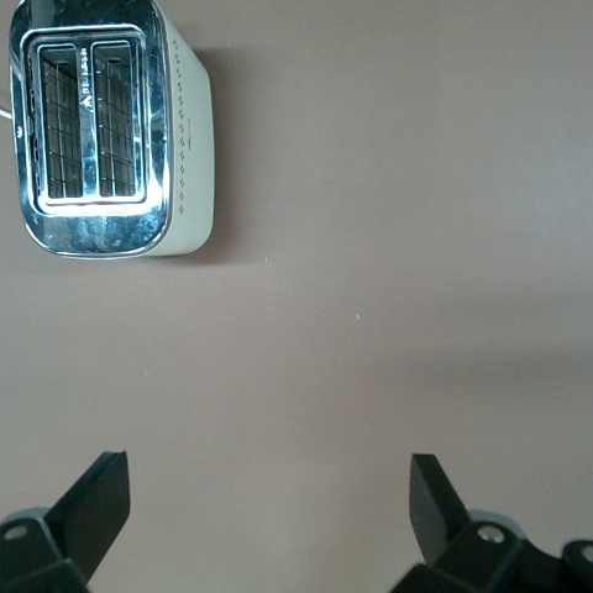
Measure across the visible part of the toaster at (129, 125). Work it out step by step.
Real span ≈ 20.4 cm
Opposite edges: (15, 131), (211, 122)
Apparent span = √((211 − 15)² + (131 − 122)²) = 196 px
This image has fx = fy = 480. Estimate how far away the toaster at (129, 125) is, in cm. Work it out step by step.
Distance from the camera = focal length × real span / apparent span = 480 × 20.4 / 196 = 50.0 cm
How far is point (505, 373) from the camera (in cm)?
60.8
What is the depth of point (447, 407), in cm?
61.9
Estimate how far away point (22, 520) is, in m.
0.13
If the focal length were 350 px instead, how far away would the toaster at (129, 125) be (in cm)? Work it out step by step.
Distance from the camera = focal length × real span / apparent span = 350 × 20.4 / 196 = 36.4 cm
